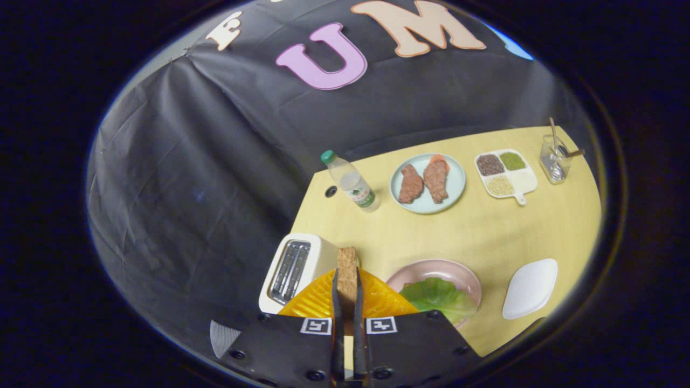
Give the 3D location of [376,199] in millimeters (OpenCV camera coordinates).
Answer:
(75, -6, 494)

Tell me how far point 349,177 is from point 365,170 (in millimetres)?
270

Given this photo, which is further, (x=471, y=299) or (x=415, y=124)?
(x=415, y=124)

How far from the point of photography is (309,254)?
29.5 centimetres

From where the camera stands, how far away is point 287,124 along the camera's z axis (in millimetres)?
712

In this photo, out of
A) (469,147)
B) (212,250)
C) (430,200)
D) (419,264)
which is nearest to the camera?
(419,264)

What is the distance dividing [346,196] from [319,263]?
357 millimetres

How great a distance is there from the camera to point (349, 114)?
25.11 inches

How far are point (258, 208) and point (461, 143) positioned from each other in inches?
35.41

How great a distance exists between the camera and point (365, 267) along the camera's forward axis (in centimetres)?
40.1

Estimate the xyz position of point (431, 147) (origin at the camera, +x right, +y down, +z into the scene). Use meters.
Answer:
(0.294, -0.222, 0.564)

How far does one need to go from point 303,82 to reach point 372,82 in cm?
26.8

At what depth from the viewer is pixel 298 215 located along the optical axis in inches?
26.42

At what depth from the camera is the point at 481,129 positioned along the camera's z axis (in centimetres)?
51.7

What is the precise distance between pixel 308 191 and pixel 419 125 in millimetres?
565

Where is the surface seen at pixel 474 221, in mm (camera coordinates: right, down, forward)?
(286, 55, 333)

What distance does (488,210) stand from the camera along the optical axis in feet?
1.071

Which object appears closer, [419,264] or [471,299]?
[471,299]

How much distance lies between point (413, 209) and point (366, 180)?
0.249m

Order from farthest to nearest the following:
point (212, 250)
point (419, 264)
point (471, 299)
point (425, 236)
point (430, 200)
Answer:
point (212, 250) > point (430, 200) > point (425, 236) > point (419, 264) > point (471, 299)

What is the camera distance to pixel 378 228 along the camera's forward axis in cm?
46.1

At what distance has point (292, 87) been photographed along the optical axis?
547 mm

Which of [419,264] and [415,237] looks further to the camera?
[415,237]
